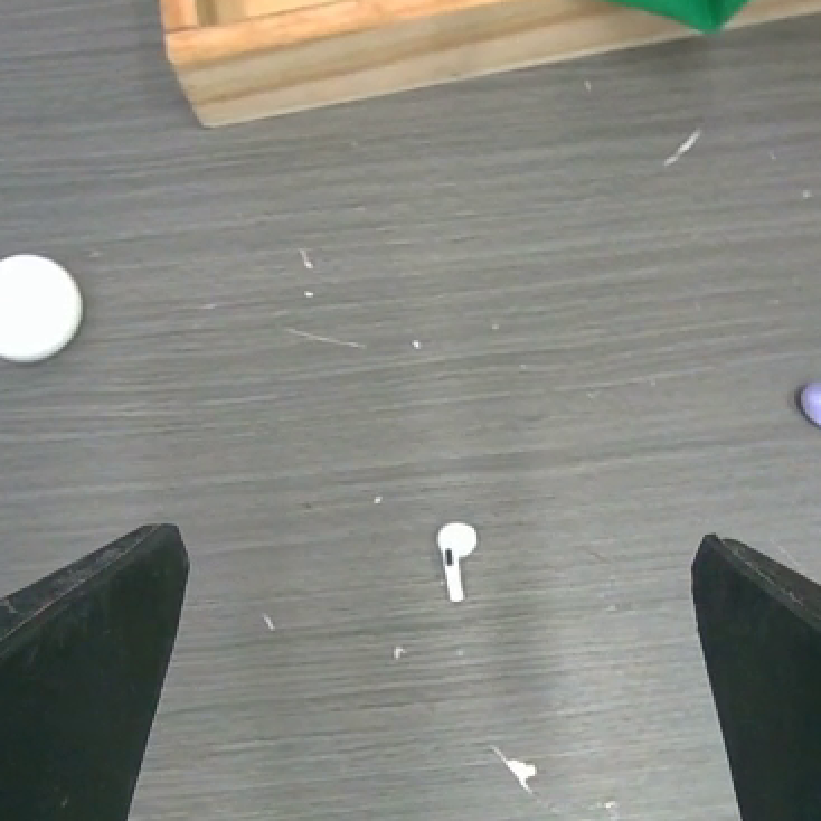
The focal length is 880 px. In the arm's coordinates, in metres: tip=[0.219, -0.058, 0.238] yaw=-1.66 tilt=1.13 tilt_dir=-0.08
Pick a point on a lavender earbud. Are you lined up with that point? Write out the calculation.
Lavender earbud: at (817, 399)
Spot straight below the gripper: (455, 622)
Offset right in the picture ≈ 0.155 m
Offset up in the picture ≈ 0.094 m
Picture right, in the arm's axes = (cos(yaw), sin(yaw)) = (cos(-1.66), sin(-1.66)) = (-0.089, -0.996)
Picture up, in the arm's axes = (-sin(yaw), cos(yaw)) = (0.996, -0.089)
Move = offset right * picture right + offset up * picture up = 0.155 * (-0.089, -0.996) + 0.094 * (0.996, -0.089) = (0.080, -0.163) m
New position = tip + move = (0.219, -0.058) + (0.080, -0.163) = (0.299, -0.221) m
Length of the move = sqrt(0.080^2 + (-0.163)^2) = 0.182 m
Lined up (within 0.02 m)? 0.182 >= 0.02, so no
